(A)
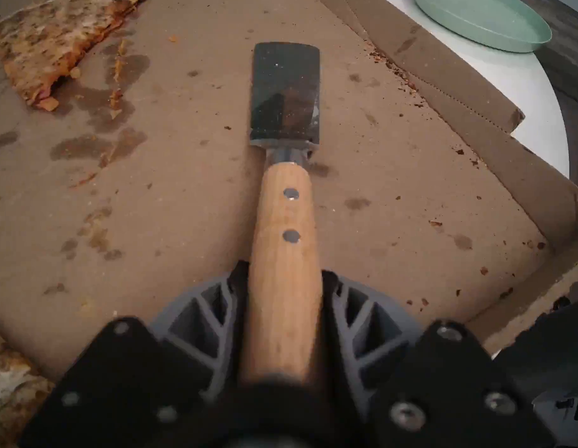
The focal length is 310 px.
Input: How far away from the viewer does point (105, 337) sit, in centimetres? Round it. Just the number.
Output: 7
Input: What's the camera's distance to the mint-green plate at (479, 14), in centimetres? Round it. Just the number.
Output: 33
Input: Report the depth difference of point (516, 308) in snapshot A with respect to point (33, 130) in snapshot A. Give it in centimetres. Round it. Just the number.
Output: -7
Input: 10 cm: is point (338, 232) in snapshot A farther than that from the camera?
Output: Yes
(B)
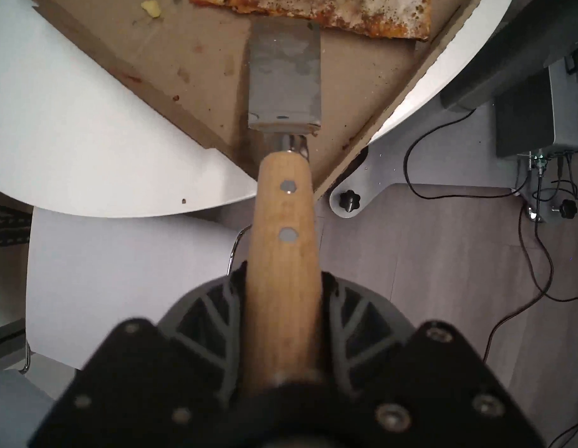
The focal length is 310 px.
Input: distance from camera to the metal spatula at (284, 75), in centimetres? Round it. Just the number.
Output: 18
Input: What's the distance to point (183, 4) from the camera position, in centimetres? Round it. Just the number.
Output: 25
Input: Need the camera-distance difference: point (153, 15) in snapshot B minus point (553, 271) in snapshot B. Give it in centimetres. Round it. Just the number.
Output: -71
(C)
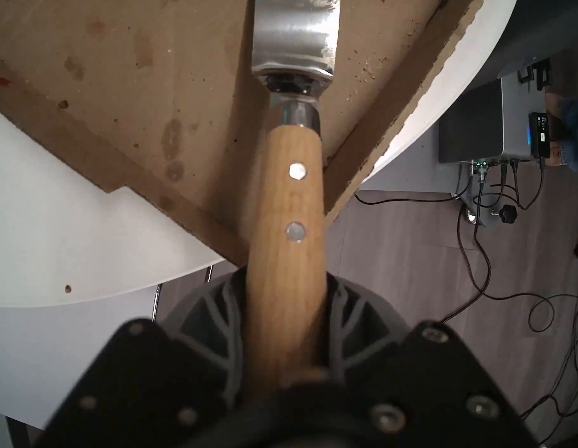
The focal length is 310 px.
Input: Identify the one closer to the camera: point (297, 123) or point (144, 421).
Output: point (144, 421)
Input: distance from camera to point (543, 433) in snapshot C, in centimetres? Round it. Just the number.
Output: 122
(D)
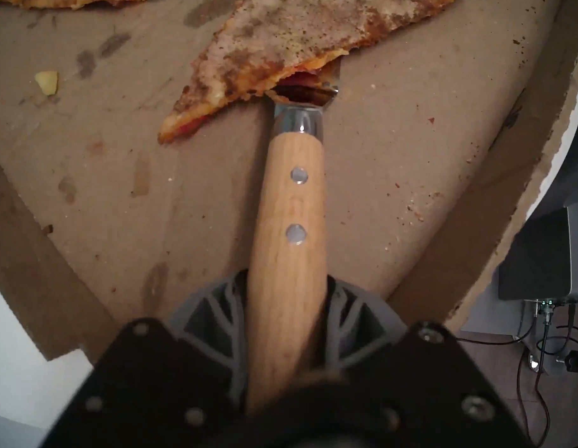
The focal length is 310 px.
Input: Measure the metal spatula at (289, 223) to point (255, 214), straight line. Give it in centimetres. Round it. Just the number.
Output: 4
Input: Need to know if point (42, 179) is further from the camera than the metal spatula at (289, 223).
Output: Yes
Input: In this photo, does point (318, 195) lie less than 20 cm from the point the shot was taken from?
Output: Yes
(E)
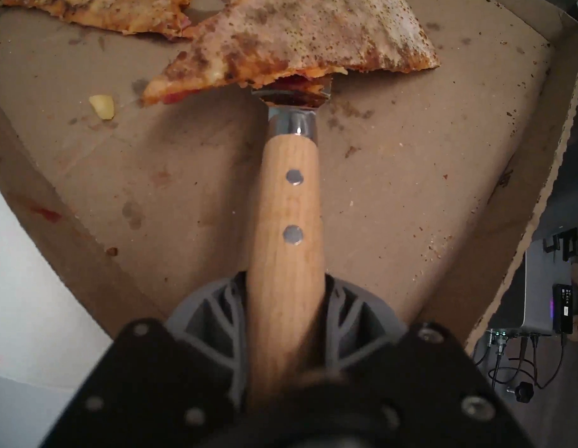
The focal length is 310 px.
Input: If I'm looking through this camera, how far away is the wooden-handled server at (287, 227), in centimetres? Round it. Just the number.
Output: 11
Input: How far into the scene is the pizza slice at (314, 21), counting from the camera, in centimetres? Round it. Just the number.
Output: 15
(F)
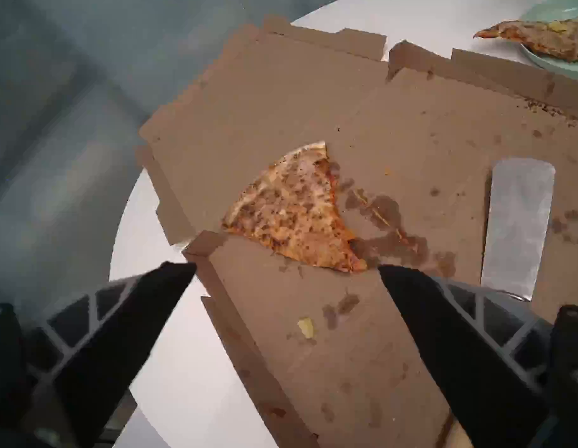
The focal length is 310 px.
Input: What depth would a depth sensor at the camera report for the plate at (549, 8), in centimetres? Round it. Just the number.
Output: 33
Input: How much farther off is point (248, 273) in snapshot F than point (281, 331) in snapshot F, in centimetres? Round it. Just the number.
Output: 6
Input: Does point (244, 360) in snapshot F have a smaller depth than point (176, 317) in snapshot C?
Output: No
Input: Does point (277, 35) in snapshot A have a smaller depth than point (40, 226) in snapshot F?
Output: Yes
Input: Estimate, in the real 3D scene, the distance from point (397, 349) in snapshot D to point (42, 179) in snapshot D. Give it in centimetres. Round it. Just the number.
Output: 18
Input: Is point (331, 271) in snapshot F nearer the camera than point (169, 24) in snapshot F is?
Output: Yes
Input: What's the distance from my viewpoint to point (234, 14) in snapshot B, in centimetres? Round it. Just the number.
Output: 25
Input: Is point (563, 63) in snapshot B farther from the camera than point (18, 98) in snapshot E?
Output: Yes
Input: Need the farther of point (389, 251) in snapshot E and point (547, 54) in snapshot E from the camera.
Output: point (547, 54) in snapshot E
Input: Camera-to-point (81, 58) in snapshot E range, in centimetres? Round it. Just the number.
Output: 19
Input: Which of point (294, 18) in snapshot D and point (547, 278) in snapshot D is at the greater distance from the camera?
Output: point (547, 278) in snapshot D
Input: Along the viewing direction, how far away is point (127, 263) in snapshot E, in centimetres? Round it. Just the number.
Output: 16
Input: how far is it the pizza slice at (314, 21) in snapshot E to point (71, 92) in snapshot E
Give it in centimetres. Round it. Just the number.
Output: 17
